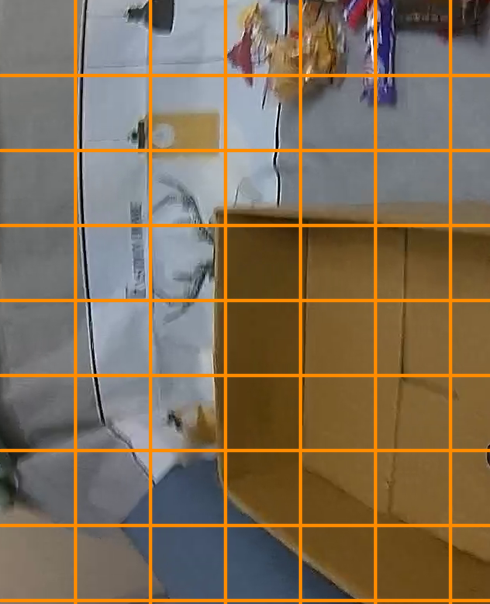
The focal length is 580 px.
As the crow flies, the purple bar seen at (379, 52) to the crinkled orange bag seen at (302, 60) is 8.3 cm.
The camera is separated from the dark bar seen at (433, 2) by 36.6 cm.
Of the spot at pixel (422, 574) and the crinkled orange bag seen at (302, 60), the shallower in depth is the spot at pixel (422, 574).
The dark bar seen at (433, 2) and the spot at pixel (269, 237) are 24.1 cm apart.
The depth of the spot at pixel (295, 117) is 55.8 cm.
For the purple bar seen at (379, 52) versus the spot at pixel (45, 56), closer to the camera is the purple bar seen at (379, 52).
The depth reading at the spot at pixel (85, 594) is 100.0 cm.
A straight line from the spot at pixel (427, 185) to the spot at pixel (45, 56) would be 49.5 cm long.
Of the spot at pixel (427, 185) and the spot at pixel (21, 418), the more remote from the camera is the spot at pixel (21, 418).
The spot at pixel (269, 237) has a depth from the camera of 50.6 cm.
